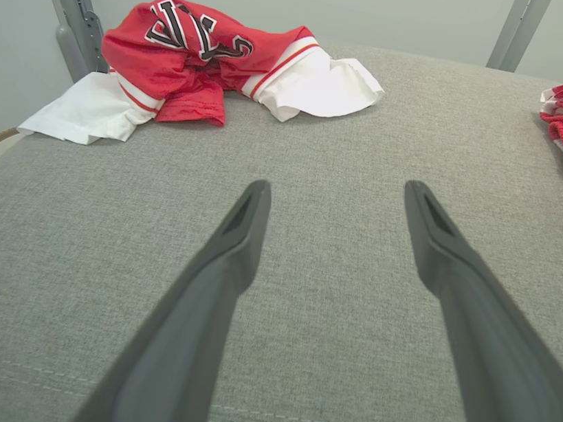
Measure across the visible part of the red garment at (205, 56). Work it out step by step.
True size ~ 9.7 cm
Endpoints: (191, 119), (217, 10)
Size in the image = sqrt((217 - 191)**2 + (119 - 10)**2) = 112 px
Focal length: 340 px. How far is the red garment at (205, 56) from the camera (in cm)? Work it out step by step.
Distance from the camera = focal length * true size / size in the image = 340 * 9.7 / 112 = 29.4 cm
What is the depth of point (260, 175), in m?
0.259
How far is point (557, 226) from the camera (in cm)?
25.5
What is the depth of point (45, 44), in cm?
65.9
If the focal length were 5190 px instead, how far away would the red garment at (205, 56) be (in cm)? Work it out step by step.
Distance from the camera = focal length * true size / size in the image = 5190 * 9.7 / 112 = 449.5 cm
